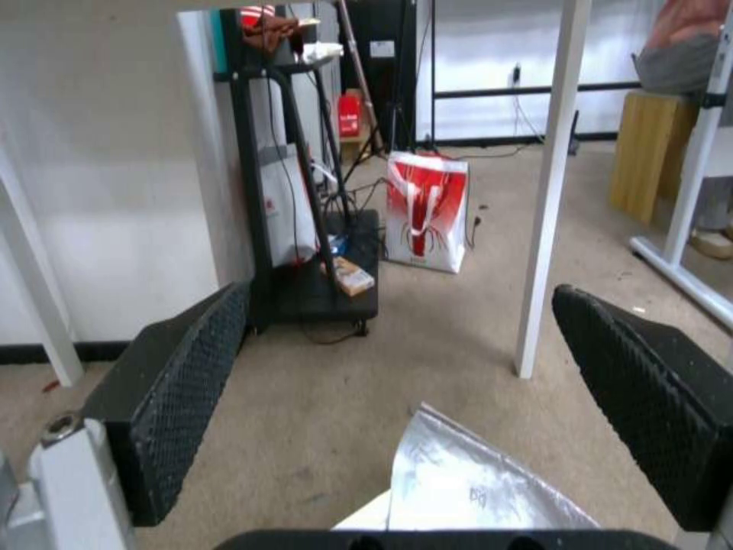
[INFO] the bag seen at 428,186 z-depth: 4.2 feet
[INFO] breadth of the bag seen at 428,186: 0.9 feet
